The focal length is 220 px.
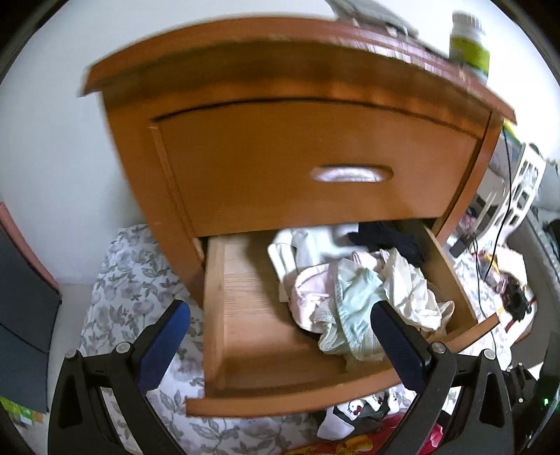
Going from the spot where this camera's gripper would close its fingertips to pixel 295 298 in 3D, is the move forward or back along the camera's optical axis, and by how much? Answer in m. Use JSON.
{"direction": "forward", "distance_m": 0.118}

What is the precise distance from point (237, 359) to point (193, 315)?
0.831 feet

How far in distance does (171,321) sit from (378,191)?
240 mm

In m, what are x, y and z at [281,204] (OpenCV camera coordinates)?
(0.003, -0.038, 0.230)

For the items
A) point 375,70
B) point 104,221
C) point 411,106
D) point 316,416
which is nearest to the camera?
point 375,70

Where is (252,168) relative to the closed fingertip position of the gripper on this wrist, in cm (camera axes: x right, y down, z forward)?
(-2.5, -10.2, 6.1)

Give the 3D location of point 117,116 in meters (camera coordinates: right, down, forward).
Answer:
(-0.136, -0.104, 0.118)

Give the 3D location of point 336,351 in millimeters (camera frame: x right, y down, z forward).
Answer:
(70, 136, 229)

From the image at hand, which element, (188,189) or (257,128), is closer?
(257,128)

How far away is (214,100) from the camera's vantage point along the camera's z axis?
0.14 meters

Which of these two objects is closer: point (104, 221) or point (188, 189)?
point (188, 189)

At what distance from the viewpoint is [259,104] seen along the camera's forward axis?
0.15 meters

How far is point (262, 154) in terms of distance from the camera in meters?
0.18

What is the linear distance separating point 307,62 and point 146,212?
0.21m

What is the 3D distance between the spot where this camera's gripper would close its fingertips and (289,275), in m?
0.16

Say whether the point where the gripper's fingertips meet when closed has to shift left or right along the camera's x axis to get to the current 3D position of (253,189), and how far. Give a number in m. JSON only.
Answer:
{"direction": "left", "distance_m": 0.025}

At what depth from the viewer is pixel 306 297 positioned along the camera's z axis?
0.25m

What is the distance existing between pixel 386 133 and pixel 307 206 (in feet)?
0.39

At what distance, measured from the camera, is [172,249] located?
0.812 ft

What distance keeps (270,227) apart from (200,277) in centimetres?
13.4

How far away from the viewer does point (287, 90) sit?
0.14 m

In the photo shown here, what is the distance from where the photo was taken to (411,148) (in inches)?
7.31

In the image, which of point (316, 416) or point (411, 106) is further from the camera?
point (316, 416)

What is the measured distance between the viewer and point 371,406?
271 millimetres

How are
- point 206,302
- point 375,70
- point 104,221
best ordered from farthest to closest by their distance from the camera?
point 104,221 > point 206,302 > point 375,70

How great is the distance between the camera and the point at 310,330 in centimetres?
24.7

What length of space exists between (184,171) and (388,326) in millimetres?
200
